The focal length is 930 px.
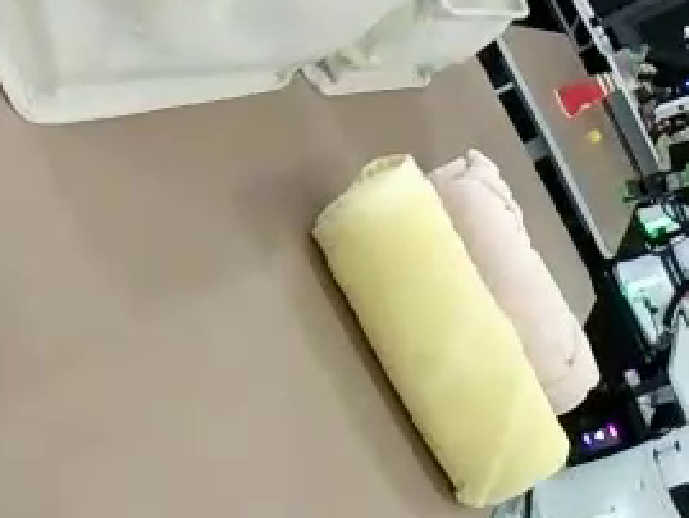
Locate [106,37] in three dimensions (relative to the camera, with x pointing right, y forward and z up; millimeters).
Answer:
(-101, 377, 94)

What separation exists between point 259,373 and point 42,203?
142 mm

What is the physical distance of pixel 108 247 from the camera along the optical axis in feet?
1.311

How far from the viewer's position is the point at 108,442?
0.346 m

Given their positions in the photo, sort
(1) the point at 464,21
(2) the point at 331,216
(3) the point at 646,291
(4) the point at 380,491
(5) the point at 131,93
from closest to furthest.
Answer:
1. (5) the point at 131,93
2. (4) the point at 380,491
3. (2) the point at 331,216
4. (1) the point at 464,21
5. (3) the point at 646,291

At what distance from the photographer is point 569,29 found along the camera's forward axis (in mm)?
4410

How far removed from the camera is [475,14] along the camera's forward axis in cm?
68.3

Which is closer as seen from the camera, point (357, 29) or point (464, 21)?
point (357, 29)

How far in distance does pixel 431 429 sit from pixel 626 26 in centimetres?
427.2

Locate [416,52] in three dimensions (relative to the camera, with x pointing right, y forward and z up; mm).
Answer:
(53, 716, 162)

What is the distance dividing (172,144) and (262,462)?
0.172 m

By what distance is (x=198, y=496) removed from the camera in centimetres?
37.4

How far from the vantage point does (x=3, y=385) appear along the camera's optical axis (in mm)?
315

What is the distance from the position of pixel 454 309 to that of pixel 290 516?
6.86 inches

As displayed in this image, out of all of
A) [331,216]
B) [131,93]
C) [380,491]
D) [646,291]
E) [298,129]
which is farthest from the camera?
[646,291]

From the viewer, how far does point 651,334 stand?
2.071 metres

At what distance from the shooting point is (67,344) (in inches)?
13.83

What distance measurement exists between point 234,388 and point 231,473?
46mm

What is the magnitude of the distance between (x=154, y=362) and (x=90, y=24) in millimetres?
145

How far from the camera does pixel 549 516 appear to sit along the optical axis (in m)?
1.035

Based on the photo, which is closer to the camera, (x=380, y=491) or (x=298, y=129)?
(x=380, y=491)

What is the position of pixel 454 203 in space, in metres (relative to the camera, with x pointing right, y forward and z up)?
(0.083, 0.705, 0.043)
